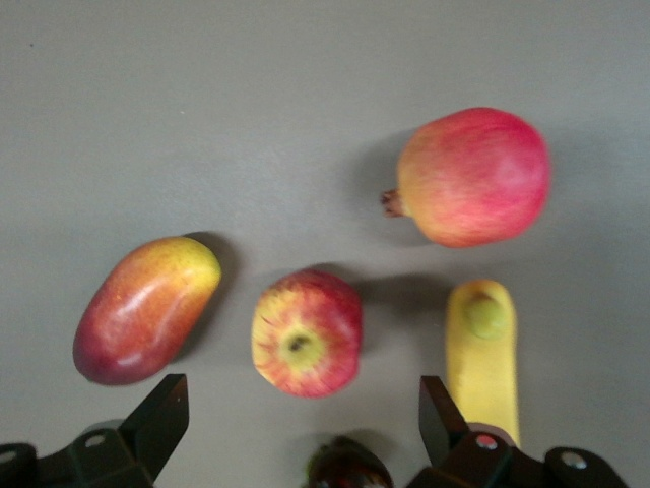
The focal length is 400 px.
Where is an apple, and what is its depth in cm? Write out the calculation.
Position in the image: (306, 331)
Edges: (306, 269), (306, 397)
Size in the image = 397 - 269 = 128 px
Real size ≈ 7.3 cm
Distance from the camera = focal length * real size / size in the image = 400 * 7.3 / 128 = 22.8 cm
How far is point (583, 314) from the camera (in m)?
0.25
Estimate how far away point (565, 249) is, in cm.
24.9
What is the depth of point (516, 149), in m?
0.18
